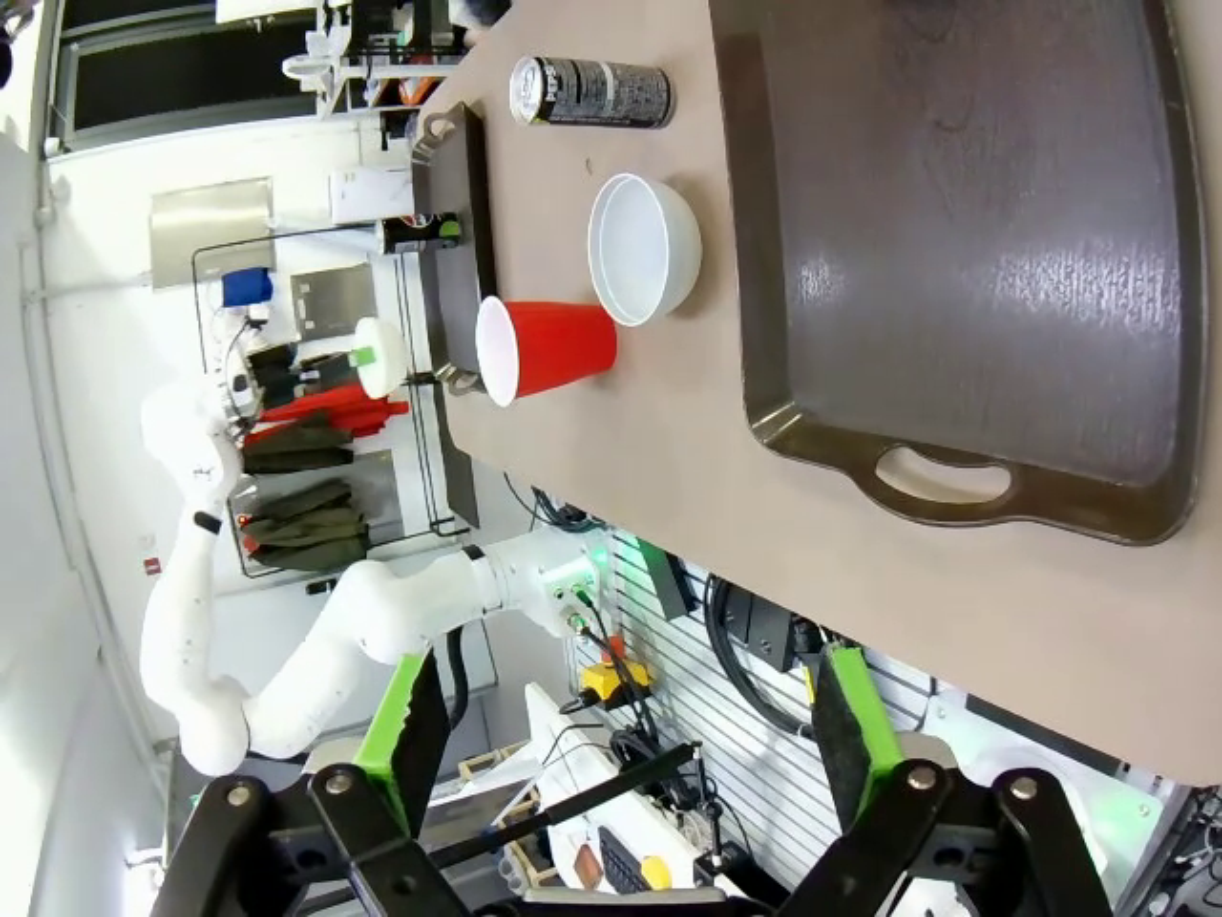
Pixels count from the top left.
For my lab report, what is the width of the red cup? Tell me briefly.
3.0 inches or so.
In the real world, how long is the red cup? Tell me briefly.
Around 5.1 inches, longest side.
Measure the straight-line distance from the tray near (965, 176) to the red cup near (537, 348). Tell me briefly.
I'd say 14.6 inches.
